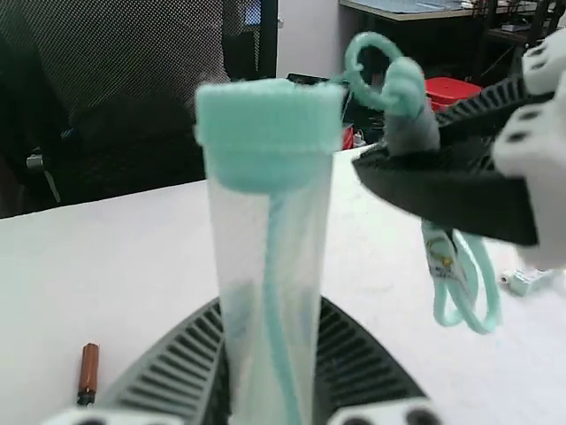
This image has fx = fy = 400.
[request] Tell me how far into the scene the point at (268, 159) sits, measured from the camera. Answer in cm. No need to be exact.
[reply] 8
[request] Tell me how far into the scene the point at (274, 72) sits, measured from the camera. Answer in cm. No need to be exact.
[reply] 73
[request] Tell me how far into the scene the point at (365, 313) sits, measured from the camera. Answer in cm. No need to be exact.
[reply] 32
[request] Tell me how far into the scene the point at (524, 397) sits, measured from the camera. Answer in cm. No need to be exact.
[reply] 26
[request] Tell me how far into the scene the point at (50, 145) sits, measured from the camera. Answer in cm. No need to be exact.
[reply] 72
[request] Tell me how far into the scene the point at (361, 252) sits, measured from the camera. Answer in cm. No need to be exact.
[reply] 39
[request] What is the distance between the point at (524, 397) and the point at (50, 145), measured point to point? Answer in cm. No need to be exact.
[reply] 77
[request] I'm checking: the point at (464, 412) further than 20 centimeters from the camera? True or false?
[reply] true
